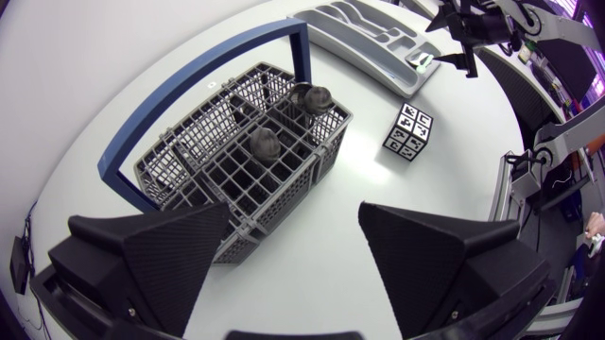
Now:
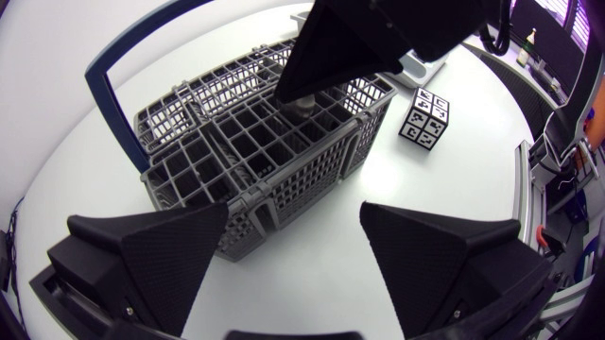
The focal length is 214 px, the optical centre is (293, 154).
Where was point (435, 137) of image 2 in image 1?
[415, 151]
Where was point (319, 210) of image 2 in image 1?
[306, 216]
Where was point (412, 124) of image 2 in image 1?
[394, 139]
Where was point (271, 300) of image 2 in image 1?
[266, 289]
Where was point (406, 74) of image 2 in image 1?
[395, 83]
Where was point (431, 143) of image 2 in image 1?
[412, 155]
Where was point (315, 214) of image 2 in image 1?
[302, 220]
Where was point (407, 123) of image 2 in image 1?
[390, 137]
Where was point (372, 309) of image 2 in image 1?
[346, 299]
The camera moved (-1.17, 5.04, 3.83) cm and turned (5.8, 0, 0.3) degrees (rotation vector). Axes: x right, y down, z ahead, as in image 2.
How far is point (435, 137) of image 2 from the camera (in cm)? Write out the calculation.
Match in image 1: (415, 151)
Lens distortion: too large to triangulate
Depth ≈ 26.1 cm
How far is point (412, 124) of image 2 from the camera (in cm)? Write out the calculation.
Match in image 1: (394, 139)
Lens distortion: too large to triangulate
Depth ≈ 27.2 cm
